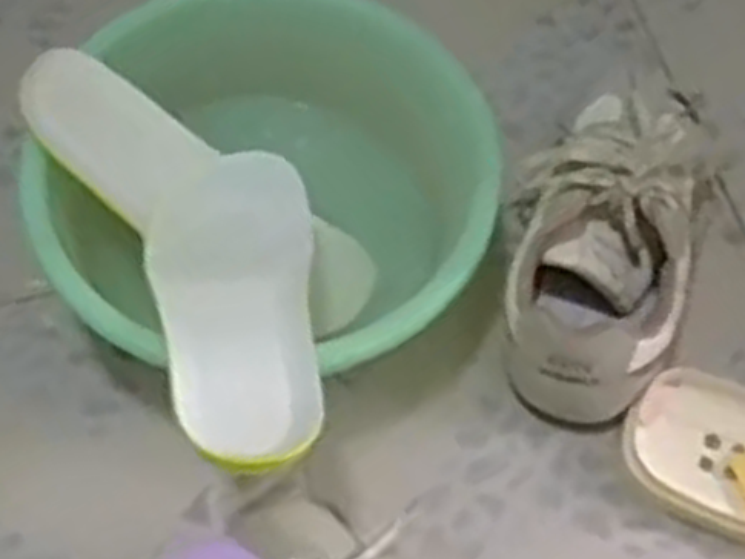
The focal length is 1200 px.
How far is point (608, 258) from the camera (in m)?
0.664
